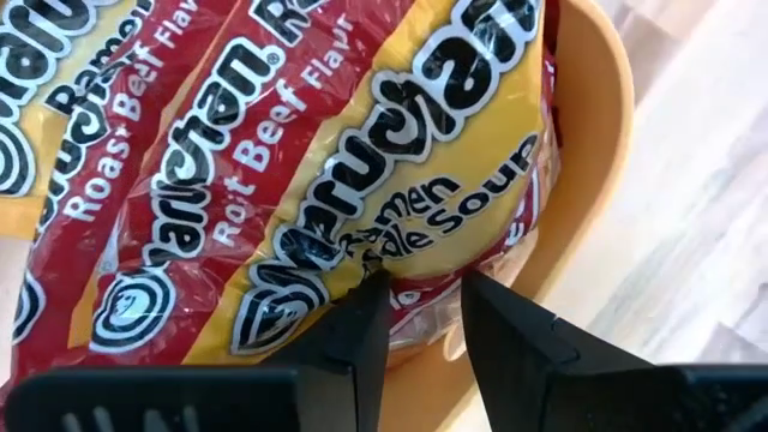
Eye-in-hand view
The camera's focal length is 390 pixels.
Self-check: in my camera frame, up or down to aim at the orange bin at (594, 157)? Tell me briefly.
Should be up.
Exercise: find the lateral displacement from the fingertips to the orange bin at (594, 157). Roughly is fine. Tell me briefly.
About 4 centimeters right.
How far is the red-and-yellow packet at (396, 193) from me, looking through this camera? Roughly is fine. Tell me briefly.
Roughly 8 centimeters from the viewpoint.
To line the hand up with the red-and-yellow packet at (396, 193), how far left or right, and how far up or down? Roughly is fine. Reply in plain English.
Needs 1 centimeter left and 3 centimeters up to point at the red-and-yellow packet at (396, 193).
